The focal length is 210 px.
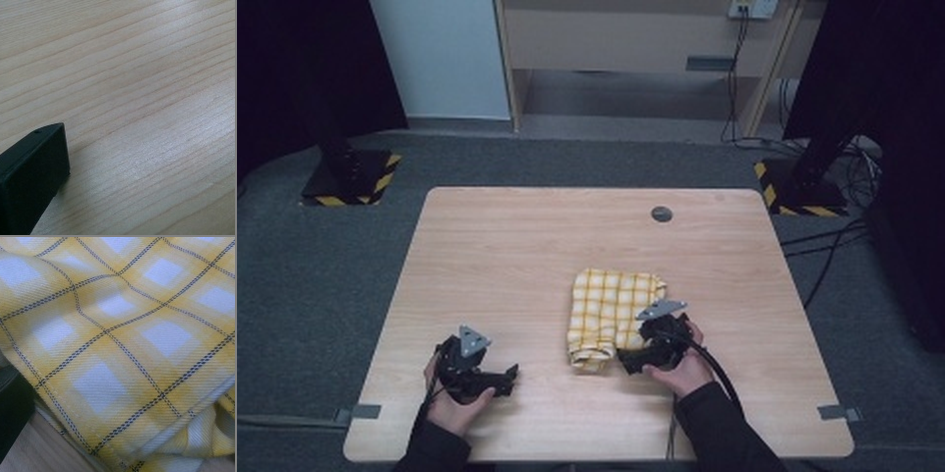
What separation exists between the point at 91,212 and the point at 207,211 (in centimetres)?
4.8

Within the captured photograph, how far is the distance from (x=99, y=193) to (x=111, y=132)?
2.9 centimetres

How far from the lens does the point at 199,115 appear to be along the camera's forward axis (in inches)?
4.07

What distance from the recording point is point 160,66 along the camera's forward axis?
12.0 cm

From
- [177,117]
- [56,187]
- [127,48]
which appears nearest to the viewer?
[56,187]

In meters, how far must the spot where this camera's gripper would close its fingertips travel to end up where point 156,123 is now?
0.01

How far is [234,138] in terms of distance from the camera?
9.6 cm

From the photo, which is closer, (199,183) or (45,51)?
(199,183)

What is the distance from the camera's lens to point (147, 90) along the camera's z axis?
114 millimetres

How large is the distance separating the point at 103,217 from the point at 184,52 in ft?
0.32

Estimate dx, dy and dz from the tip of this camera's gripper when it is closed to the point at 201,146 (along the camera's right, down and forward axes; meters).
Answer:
(0.014, 0.006, -0.014)

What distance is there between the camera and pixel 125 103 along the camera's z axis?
0.11 m

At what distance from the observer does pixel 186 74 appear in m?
0.12

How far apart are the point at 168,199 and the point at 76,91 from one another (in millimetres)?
73

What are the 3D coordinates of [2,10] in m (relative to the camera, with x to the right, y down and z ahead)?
(-0.078, -0.074, 0.159)

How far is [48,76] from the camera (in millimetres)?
127

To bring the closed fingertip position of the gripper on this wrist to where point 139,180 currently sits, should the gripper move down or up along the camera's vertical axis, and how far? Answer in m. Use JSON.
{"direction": "down", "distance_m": 0.021}

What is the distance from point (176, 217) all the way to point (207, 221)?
13mm

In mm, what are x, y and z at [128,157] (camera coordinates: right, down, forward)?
(6, 19, 100)

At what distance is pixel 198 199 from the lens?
3.42 inches

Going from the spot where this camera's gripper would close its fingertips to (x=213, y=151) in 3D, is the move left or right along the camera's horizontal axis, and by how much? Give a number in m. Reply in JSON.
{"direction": "right", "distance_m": 0.019}

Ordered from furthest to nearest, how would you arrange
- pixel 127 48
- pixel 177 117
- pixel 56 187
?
pixel 127 48, pixel 177 117, pixel 56 187

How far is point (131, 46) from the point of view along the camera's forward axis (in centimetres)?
13.0

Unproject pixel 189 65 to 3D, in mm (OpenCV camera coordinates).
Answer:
(42, -30, 118)

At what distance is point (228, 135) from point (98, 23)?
0.350 ft

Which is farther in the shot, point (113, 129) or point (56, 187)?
point (113, 129)
